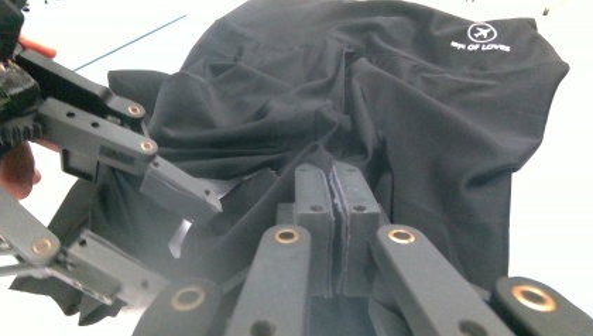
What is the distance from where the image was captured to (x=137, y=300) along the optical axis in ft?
0.327

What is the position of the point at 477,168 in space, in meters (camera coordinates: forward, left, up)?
(0.175, -0.104, 0.000)

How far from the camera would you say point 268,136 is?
0.192m

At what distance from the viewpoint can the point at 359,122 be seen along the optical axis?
8.14 inches

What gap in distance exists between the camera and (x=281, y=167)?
0.193 m

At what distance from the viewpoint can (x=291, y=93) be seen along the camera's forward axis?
22.6 cm

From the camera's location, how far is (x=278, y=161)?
19.2 centimetres

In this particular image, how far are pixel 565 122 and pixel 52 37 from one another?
1.828 ft

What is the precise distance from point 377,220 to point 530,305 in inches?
1.35

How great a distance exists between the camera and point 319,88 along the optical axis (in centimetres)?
23.5

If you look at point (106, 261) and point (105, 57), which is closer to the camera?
point (106, 261)

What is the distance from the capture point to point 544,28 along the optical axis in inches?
12.53

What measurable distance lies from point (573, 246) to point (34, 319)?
0.960 ft

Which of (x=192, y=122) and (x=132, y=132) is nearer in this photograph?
(x=132, y=132)

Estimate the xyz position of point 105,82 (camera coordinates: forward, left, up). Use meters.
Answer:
(0.317, 0.199, 0.089)

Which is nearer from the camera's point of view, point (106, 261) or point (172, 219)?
point (106, 261)
